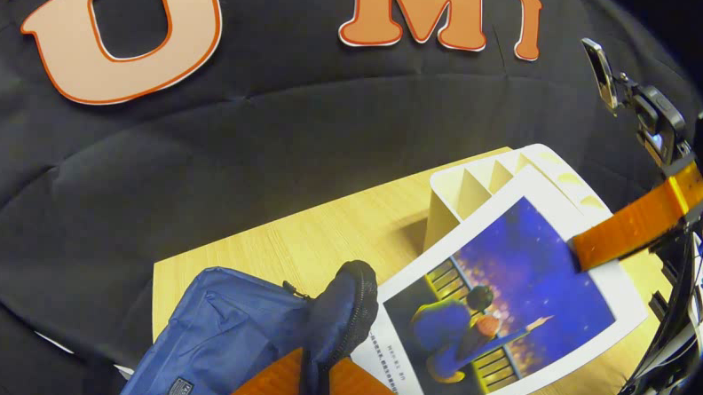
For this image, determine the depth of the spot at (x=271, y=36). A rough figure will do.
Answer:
I'd estimate 14 in.
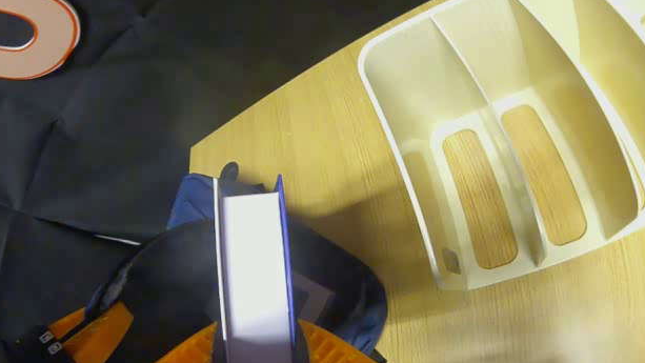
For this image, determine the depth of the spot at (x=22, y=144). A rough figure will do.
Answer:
I'd estimate 20 in.
